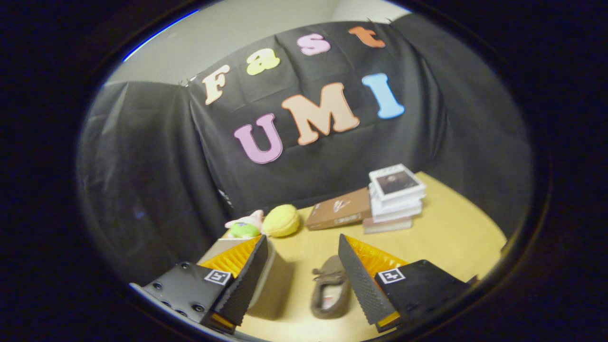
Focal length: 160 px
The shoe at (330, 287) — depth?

Roughly 286 millimetres.

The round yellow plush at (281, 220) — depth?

Roughly 602 millimetres.

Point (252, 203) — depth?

Roughly 1106 millimetres.

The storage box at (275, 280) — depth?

Roughly 324 millimetres.

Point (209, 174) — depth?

Roughly 1036 millimetres.

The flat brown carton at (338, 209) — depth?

Roughly 604 millimetres.

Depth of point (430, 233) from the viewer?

Roughly 347 millimetres.

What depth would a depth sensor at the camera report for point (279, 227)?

Roughly 589 millimetres.

